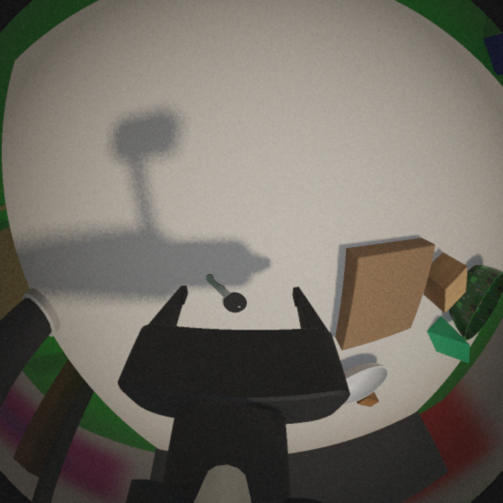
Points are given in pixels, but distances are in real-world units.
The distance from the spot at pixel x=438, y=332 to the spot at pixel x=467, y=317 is 6.5 centimeters.
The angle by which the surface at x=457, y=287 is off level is 0 degrees.
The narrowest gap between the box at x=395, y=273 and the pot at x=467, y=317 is 13.2 centimeters.
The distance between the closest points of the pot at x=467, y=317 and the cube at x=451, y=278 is 6.0 centimeters.
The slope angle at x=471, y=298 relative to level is 81 degrees.
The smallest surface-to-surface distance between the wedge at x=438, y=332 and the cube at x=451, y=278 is 10.2 centimeters.
